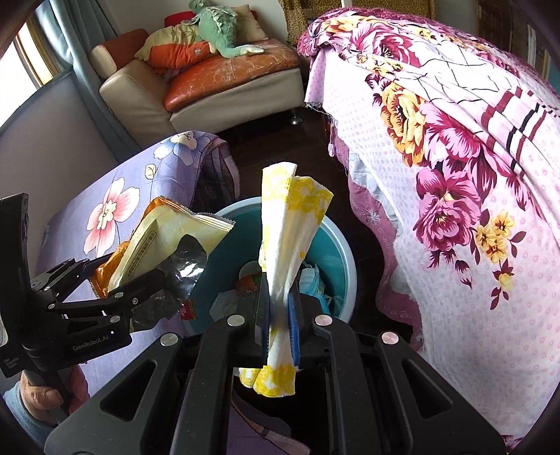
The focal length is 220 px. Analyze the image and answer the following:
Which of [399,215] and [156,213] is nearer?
[156,213]

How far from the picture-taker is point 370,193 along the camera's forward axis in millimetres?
437

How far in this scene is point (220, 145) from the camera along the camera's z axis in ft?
1.417

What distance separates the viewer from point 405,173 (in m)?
0.262

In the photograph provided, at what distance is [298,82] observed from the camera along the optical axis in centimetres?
82.2

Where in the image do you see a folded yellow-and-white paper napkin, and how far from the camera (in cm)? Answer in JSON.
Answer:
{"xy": [290, 238], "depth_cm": 11.1}

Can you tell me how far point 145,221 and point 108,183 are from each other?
0.338 m

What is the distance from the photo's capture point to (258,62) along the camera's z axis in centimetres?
73.4

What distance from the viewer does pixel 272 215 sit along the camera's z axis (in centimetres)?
11.7

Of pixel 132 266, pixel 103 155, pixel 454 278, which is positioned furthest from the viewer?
pixel 103 155

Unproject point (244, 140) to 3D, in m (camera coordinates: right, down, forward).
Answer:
(-0.175, -0.465, 1.101)

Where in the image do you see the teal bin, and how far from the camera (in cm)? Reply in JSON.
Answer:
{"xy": [335, 245], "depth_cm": 25.6}

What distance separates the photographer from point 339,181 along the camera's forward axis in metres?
0.839

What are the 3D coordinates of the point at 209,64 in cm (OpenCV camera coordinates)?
(-34.1, -81.5, 82.6)

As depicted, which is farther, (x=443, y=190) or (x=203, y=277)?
(x=203, y=277)

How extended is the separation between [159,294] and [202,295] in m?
0.176

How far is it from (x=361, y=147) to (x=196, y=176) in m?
0.307

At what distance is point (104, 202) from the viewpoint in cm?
32.5

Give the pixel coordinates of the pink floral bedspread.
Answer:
(472, 209)

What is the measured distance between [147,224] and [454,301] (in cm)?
34.6
